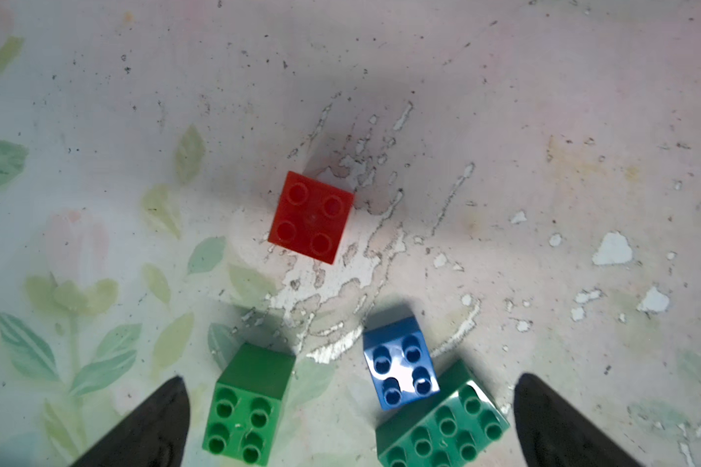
<question>To line up with the red lego brick near (313, 209), should the gripper slide right or left?</question>
<answer>left</answer>
<question>Which lateral side of the small green brick near (254, 379), as seen in the photo, are the fingertips on?</question>
<answer>right</answer>
<question>To head to the red lego brick near (313, 209), should the small green brick near (254, 379) move down or up in the image?</question>
<answer>up</answer>
<question>Picture the gripper moving 0.034m forward the way it points: would its fingertips end up short of the red lego brick near (313, 209)? Return a boolean.</question>
<answer>True</answer>
